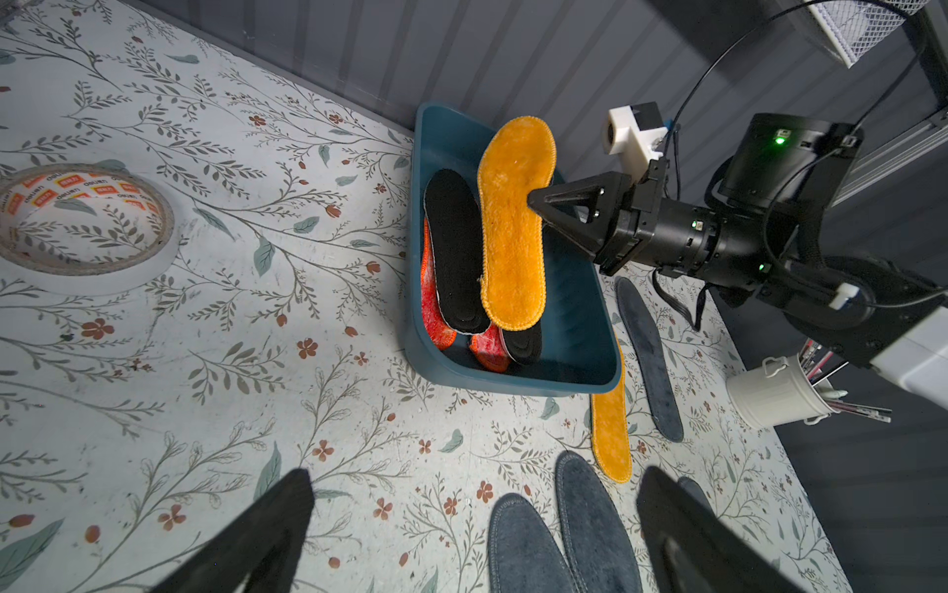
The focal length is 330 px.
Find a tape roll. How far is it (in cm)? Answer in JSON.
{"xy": [90, 225], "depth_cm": 24.4}
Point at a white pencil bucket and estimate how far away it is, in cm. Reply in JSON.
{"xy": [771, 392], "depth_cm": 54.5}
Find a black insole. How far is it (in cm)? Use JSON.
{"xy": [452, 211], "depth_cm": 41.6}
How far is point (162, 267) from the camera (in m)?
0.250
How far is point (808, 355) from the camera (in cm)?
53.1
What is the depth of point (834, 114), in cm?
53.6
